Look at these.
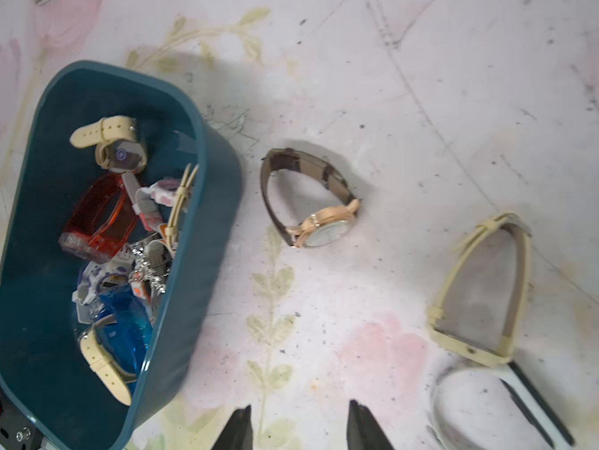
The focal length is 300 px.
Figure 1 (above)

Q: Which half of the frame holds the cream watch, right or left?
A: right
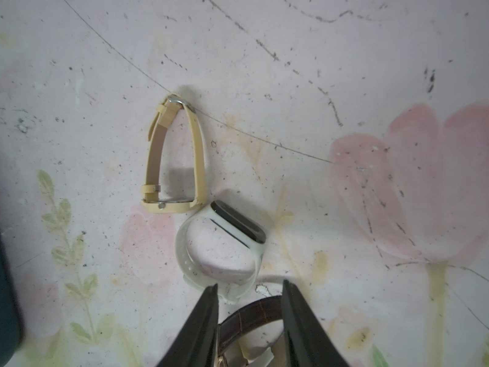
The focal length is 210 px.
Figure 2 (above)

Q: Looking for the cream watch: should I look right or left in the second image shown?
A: left
